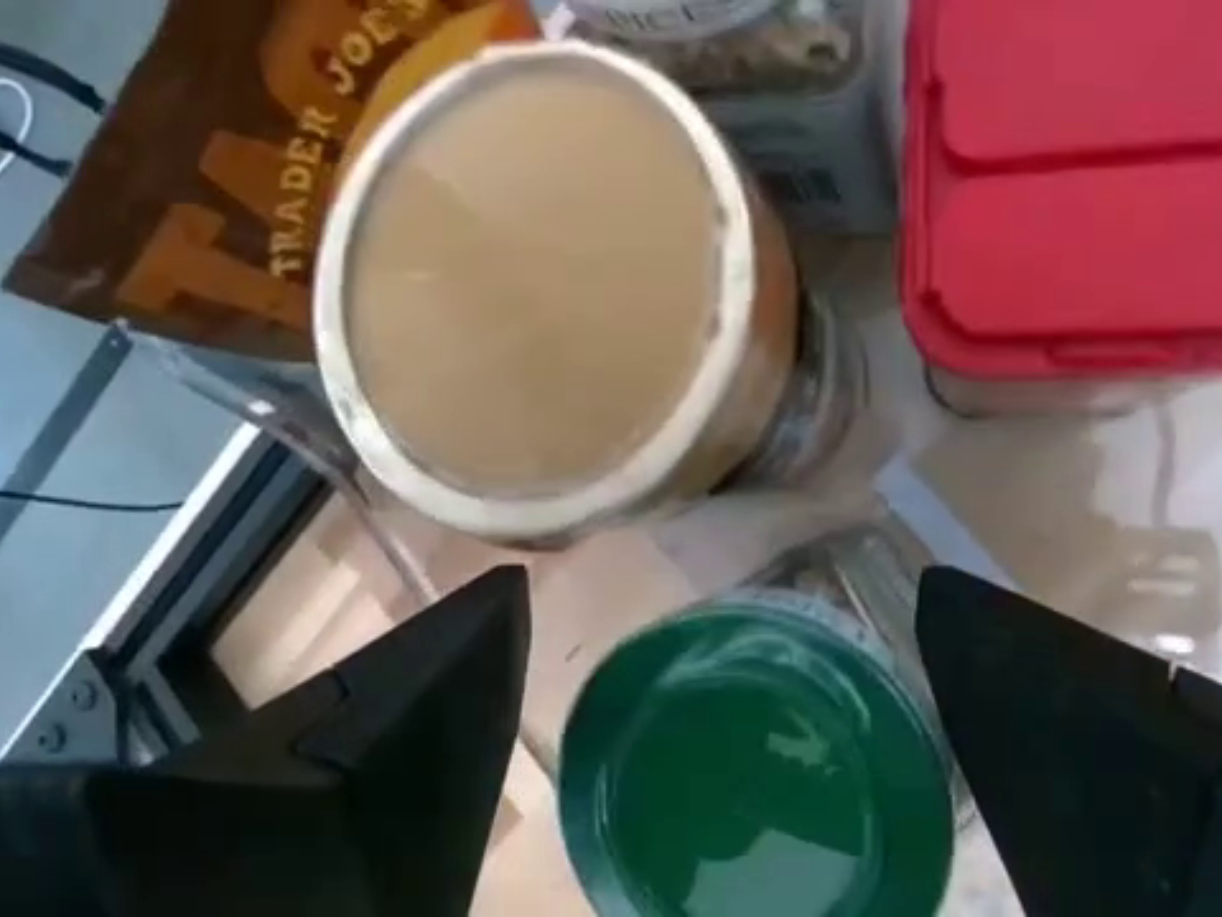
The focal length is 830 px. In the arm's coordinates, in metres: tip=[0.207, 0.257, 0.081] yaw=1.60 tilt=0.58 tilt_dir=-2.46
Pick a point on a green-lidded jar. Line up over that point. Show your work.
Green-lidded jar: at (754, 762)
Spot straight below the gripper: (729, 609)
Error right in the picture: about 0.009 m
Error up in the picture: about -0.014 m
Picture right, in the arm's axes = (cos(yaw), sin(yaw)) = (cos(1.60), sin(1.60)) = (-0.029, 1.000)
Picture up, in the arm's axes = (-sin(yaw), cos(yaw)) = (-1.000, -0.029)
Move = error right * picture right + error up * picture up = 0.009 * (-0.029, 1.000) + (-0.014) * (-1.000, -0.029) = (0.014, 0.009) m
Goal = tip + move = (0.207, 0.257) + (0.014, 0.009) = (0.221, 0.266) m
Length of the move = sqrt(0.014^2 + 0.009^2) = 0.017 m
Lined up to begin with (within 0.02 m)? 0.017 < 0.02, so yes
